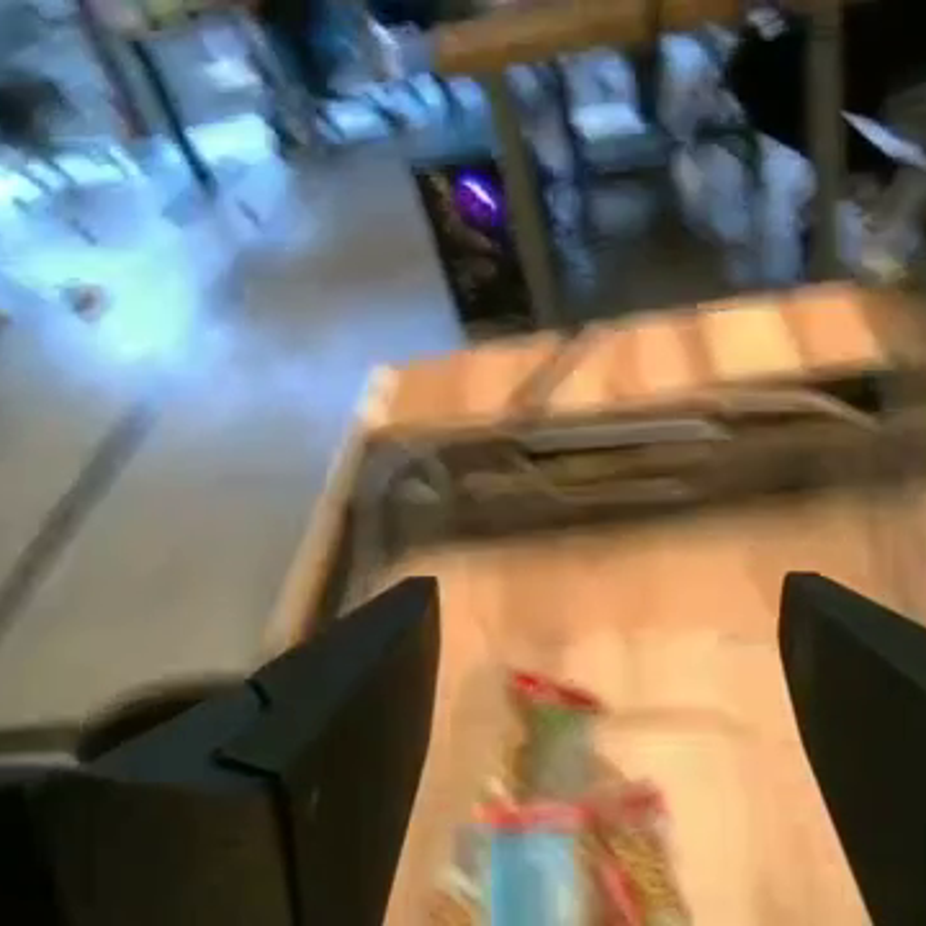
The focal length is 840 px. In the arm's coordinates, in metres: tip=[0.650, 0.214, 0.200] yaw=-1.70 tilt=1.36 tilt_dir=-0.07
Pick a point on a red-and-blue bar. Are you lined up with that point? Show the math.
Red-and-blue bar: at (536, 870)
Going straight down, the gripper lands: below the image
Gap right in the image ≈ -0.051 m
Gap up in the image ≈ 0.061 m
Image right, in the arm's axes = (cos(yaw), sin(yaw)) = (cos(-1.70), sin(-1.70)) = (-0.129, -0.992)
Image up, in the arm's axes = (-sin(yaw), cos(yaw)) = (0.992, -0.129)
Move = gap right * image right + gap up * image up = -0.051 * (-0.129, -0.992) + 0.061 * (0.992, -0.129) = (0.067, 0.043) m
Target = tip + move = (0.650, 0.214) + (0.067, 0.043) = (0.717, 0.257) m
Distance to move = sqrt(0.067^2 + 0.043^2) = 0.080 m
Lined up (within 0.02 m)? 0.080 >= 0.02, so no
